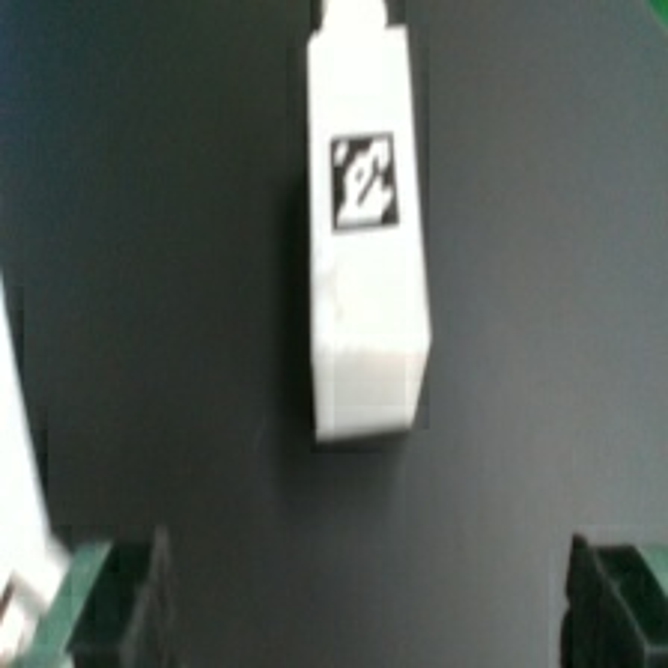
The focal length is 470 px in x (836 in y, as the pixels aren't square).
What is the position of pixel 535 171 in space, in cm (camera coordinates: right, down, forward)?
(7.3, -3.3, 17.5)

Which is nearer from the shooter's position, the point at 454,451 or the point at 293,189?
the point at 454,451

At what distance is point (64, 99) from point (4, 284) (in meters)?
0.048

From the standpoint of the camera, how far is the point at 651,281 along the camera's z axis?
163 mm

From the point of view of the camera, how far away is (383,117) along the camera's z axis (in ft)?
0.473

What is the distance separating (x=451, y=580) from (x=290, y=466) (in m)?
0.051

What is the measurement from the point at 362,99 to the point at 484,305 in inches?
2.24

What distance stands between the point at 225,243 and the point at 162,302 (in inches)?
0.94

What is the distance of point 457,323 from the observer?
15.8 centimetres

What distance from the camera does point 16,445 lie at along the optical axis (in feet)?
0.479

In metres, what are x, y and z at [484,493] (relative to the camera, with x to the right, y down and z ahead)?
(0.044, 0.028, 0.143)

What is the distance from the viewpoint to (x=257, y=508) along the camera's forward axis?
0.463 ft

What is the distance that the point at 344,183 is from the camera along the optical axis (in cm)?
13.8

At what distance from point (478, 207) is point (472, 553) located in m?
0.071

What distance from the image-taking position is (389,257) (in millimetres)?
130

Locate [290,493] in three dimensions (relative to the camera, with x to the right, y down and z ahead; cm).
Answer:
(-1.5, 2.8, 14.2)

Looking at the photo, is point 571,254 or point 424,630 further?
point 571,254

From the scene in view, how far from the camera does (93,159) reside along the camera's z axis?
0.577ft

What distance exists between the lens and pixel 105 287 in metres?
0.162

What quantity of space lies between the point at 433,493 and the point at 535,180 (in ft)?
0.262

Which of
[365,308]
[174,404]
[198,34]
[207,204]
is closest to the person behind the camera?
[365,308]

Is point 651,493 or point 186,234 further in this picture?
point 186,234

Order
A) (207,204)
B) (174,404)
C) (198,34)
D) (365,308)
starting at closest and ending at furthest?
(365,308), (174,404), (207,204), (198,34)
